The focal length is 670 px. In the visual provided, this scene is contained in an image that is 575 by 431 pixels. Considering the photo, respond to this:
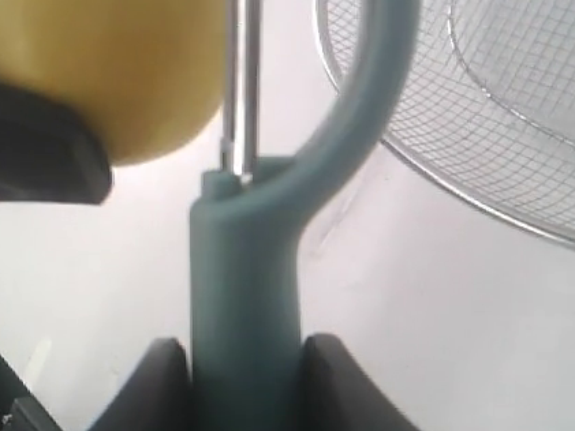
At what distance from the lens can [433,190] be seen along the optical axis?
0.381 meters

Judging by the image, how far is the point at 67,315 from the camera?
526mm

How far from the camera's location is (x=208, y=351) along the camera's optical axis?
0.103m

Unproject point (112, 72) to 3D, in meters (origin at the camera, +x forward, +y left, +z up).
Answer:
(0.129, 0.034, 0.028)

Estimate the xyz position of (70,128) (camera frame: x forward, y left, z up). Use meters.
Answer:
(0.131, 0.043, 0.017)

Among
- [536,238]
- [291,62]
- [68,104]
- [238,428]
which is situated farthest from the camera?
[291,62]

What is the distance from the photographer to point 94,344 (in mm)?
499

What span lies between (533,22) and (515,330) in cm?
15.6

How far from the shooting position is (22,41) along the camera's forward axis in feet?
0.407

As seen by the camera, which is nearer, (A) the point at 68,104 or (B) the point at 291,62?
(A) the point at 68,104

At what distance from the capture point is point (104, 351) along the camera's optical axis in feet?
1.613

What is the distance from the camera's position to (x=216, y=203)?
0.105 m

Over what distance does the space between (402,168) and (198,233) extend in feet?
0.993

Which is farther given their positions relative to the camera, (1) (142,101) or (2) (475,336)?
(2) (475,336)

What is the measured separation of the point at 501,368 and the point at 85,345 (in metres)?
0.308

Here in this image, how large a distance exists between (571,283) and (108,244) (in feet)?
1.080

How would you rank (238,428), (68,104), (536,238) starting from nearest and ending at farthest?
(238,428)
(68,104)
(536,238)

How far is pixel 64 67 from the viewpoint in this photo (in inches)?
4.99

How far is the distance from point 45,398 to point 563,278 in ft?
1.264

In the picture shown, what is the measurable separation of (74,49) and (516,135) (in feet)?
0.919

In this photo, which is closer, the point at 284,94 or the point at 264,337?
the point at 264,337

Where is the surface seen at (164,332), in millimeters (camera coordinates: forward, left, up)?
(464, 86, -82)

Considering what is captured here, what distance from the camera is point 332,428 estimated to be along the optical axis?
0.290 ft
